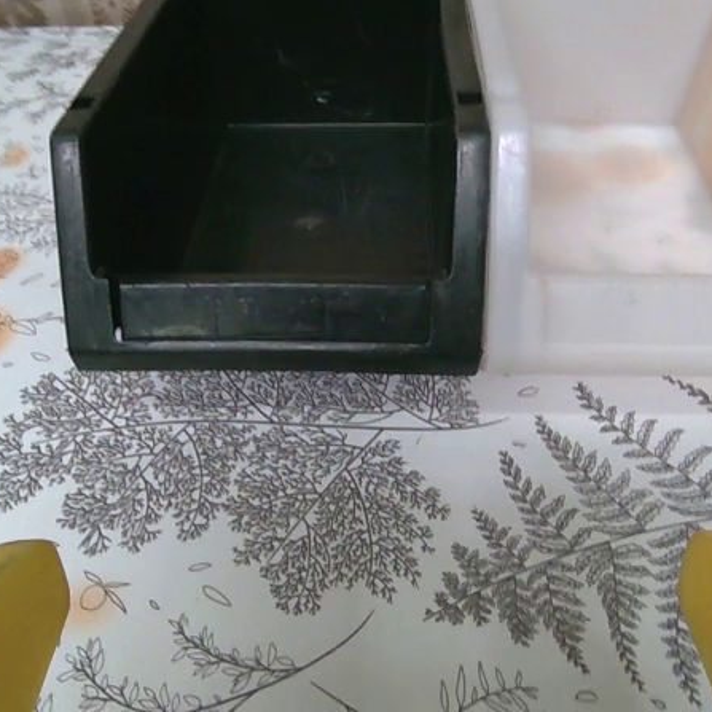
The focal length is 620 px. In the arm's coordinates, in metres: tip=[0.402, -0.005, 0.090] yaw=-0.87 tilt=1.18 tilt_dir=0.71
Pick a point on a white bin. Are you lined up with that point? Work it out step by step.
White bin: at (649, 306)
Spot straight below the gripper: (383, 689)
Gap right in the picture ≈ 0.082 m
Gap up in the picture ≈ 0.092 m
Picture right, in the arm's axes = (cos(yaw), sin(yaw)) = (cos(-0.87), sin(-0.87)) = (0.645, -0.764)
Picture up, in the arm's axes = (-sin(yaw), cos(yaw)) = (0.764, 0.645)
Move = gap right × picture right + gap up × picture up = 0.082 × (0.645, -0.764) + 0.092 × (0.764, 0.645) = (0.123, -0.003) m
Target = tip + move = (0.402, -0.005) + (0.123, -0.003) = (0.525, -0.008) m
Distance to move = √(0.123² + (-0.003)²) = 0.123 m
Lined up (within 0.02 m)? 0.123 ≥ 0.02, so no
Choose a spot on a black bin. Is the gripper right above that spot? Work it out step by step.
Black bin: at (274, 311)
Spot straight below the gripper: (383, 689)
Gap right in the picture ≈ -0.027 m
Gap up in the picture ≈ 0.089 m
Picture right, in the arm's axes = (cos(yaw), sin(yaw)) = (cos(-0.87), sin(-0.87)) = (0.645, -0.764)
Picture up, in the arm's axes = (-sin(yaw), cos(yaw)) = (0.764, 0.645)
Move = gap right × picture right + gap up × picture up = -0.027 × (0.645, -0.764) + 0.089 × (0.764, 0.645) = (0.051, 0.078) m
Target = tip + move = (0.402, -0.005) + (0.051, 0.078) = (0.453, 0.073) m
Distance to move = √(0.051² + 0.078²) = 0.093 m
Lined up (within 0.02 m)? 0.093 ≥ 0.02, so no
